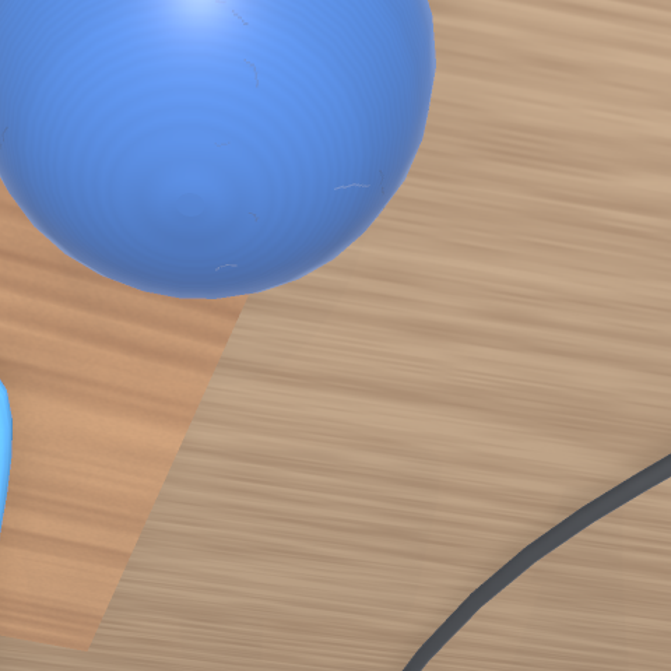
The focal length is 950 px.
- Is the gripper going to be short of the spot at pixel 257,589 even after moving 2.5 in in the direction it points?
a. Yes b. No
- b
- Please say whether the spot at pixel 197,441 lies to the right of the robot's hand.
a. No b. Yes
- a
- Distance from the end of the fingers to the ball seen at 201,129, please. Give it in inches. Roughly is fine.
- 2 in
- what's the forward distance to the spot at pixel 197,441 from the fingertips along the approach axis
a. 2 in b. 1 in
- b
